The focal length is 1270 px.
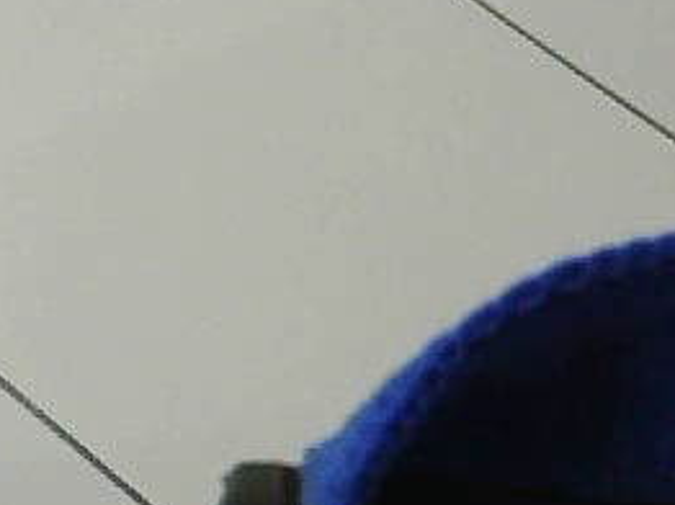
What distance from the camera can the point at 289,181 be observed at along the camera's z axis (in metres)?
0.829

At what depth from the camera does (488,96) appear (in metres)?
0.834

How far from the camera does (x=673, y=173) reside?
0.821 m

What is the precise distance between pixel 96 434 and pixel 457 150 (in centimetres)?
29.5

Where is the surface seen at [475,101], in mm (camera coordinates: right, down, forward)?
(90, -99, 833)

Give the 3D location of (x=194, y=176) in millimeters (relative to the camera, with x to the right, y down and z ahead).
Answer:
(-94, -50, 832)

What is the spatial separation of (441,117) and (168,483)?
0.962 feet

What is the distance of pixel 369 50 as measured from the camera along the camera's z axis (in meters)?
0.842

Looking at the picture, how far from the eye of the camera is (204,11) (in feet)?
2.795

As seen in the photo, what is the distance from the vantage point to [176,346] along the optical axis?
2.668ft

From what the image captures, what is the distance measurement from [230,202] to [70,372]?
5.91 inches

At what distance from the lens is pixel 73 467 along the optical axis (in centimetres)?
80.4

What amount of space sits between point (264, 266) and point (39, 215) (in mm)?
153

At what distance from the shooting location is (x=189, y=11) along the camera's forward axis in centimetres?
85.2

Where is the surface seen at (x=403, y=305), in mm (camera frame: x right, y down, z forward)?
(42, 34, 812)

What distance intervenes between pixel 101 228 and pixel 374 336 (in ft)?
0.631

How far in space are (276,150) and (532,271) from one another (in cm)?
18.3

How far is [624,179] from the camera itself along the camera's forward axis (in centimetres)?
82.1
